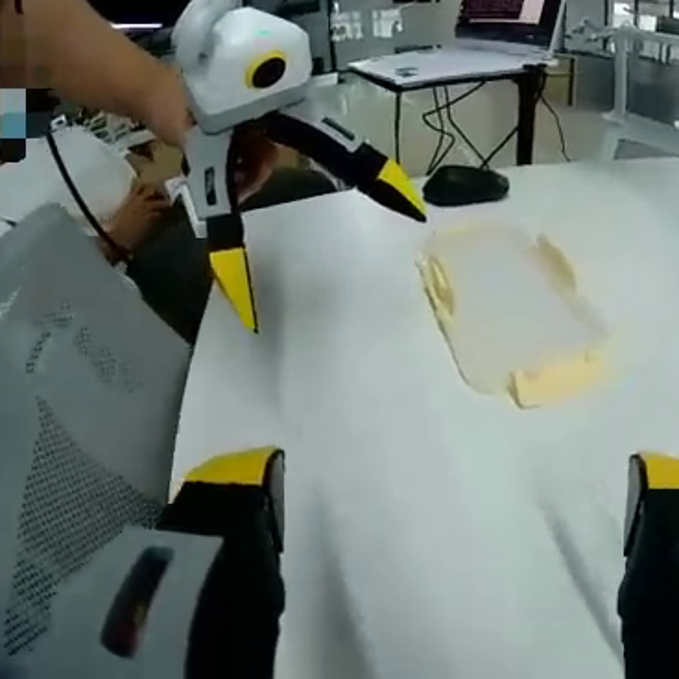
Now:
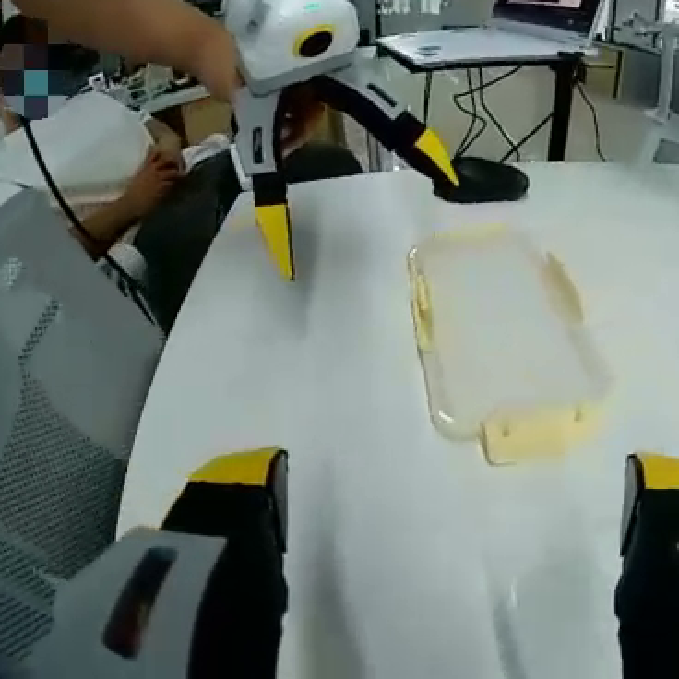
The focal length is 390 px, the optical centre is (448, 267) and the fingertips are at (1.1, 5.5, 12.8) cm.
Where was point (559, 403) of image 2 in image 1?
[570, 352]
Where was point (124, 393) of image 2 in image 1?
[151, 416]
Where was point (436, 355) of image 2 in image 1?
[457, 325]
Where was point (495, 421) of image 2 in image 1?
[522, 370]
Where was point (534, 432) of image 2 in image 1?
[554, 376]
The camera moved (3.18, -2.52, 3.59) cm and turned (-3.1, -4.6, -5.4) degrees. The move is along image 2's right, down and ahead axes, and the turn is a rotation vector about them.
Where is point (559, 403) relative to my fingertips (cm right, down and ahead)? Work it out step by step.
In image 1: (570, 352)
Lens distortion: too large to triangulate
Estimated depth ≈ 20.9 cm
Right of the camera ≈ 6.4 cm
Down from the camera ≈ 7.9 cm
Offset = (right, down, depth) - fingertips = (6.4, 7.9, 20.9) - (1.1, 5.5, 12.8) = (5.3, 2.4, 8.1) cm
Between the fingers? no
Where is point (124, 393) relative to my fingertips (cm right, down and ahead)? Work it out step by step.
In image 1: (151, 416)
Lens distortion: too large to triangulate
Estimated depth ≈ 18.8 cm
Right of the camera ≈ -22.4 cm
Down from the camera ≈ 8.7 cm
Offset = (right, down, depth) - fingertips = (-22.4, 8.7, 18.8) - (1.1, 5.5, 12.8) = (-23.5, 3.2, 6.0) cm
Between the fingers? no
